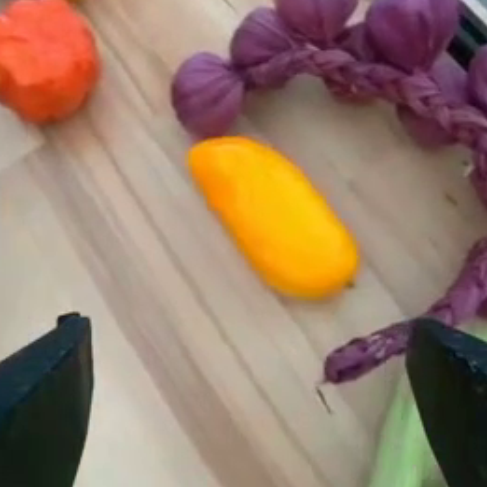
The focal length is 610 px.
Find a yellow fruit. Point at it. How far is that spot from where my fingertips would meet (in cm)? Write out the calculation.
Where the fingertips would meet: at (258, 340), depth ≈ 10.9 cm
Yellow fruit: at (275, 217), depth ≈ 32.9 cm
Forward = object depth - fingertip depth = 32.9 - 10.9 = 22.0 cm
Right of the fingertips ≈ 3.1 cm
Down from the fingertips ≈ -2.9 cm
Straight-line distance = √(forward² + right² + down²) = √(22.0² + 3.1² + (-2.9)²) = 22.4 cm
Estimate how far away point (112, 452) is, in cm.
35.0
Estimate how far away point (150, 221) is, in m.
0.388
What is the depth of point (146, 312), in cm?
37.2
